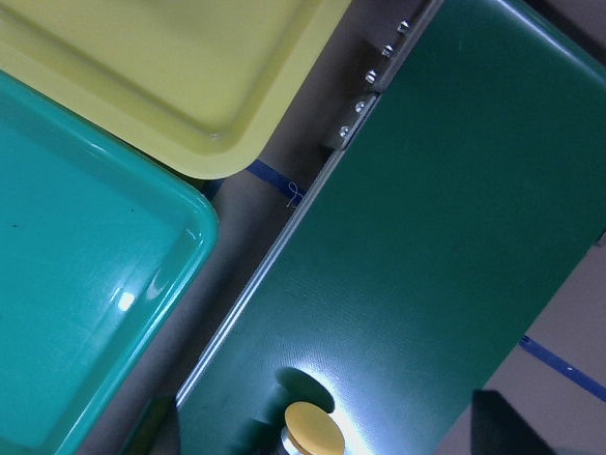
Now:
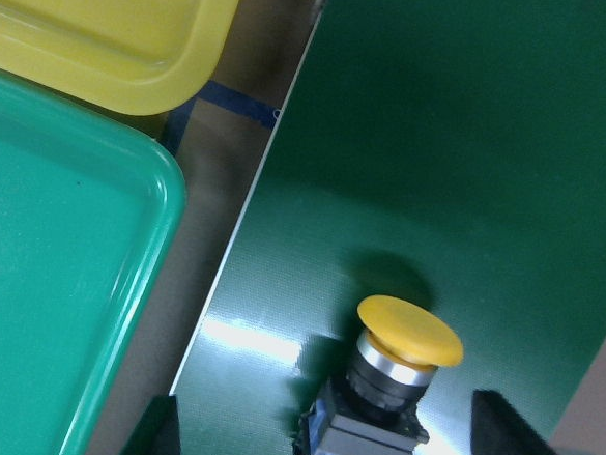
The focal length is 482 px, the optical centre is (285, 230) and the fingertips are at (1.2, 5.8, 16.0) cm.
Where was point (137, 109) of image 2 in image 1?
[198, 174]
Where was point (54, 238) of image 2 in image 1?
[105, 247]
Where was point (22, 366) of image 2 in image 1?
[57, 339]
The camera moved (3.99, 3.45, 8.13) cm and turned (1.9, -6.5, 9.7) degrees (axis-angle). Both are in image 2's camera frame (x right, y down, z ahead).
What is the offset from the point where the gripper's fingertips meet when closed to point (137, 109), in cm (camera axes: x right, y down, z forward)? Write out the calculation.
In image 1: (198, 174)
Lens distortion: small
Corrected for the turn = (198, 174) rotated by (-1.9, 6.5, -9.7) degrees = (247, 201)
Parallax in x = 247 - 137 = 110 px
Pixels from centre = 247 - 285 = -38 px
Depth = (focal length × move right - pixels from centre × move ahead) / parallax = (482 × 3.99 - (-38) × 8.13) / 110 = (1923.18 - (-308.94)) / 110 = 2232.12 / 110 = 20.3 cm
Right of the camera = (x - centre x) × depth / focal length = (137 - 285) × 20.3 / 482 = -6.2 cm
Down from the camera = (y - centre y) × depth / focal length = (109 - 230) × 20.3 / 482 = -5.1 cm
Offset = (right, down, depth) - fingertips = (-6.2, -5.1, 20.3) - (1.2, 5.8, 16.0) = (-7.4, -10.9, 4.3) cm
Would closing now pinch that exact spot? no
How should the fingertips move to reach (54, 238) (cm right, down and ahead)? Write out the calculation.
In image 1: (105, 247)
Lens distortion: small
Corrected for the turn = (105, 247) rotated by (-1.9, 6.5, -9.7) degrees = (171, 287)
Parallax in x = 171 - 54 = 117 px
Pixels from centre = 171 - 285 = -114 px
Depth = (focal length × move right - pixels from centre × move ahead) / parallax = (482 × 3.99 - (-114) × 8.13) / 117 = (1923.18 - (-926.82)) / 117 = 2850 / 117 = 24.4 cm
Right of the camera = (x - centre x) × depth / focal length = (54 - 285) × 24.4 / 482 = -11.7 cm
Down from the camera = (y - centre y) × depth / focal length = (238 - 230) × 24.4 / 482 = 0.4 cm
Offset = (right, down, depth) - fingertips = (-11.7, 0.4, 24.4) - (1.2, 5.8, 16.0) = (-12.9, -5.4, 8.4) cm
Would closing now pinch that exact spot? no
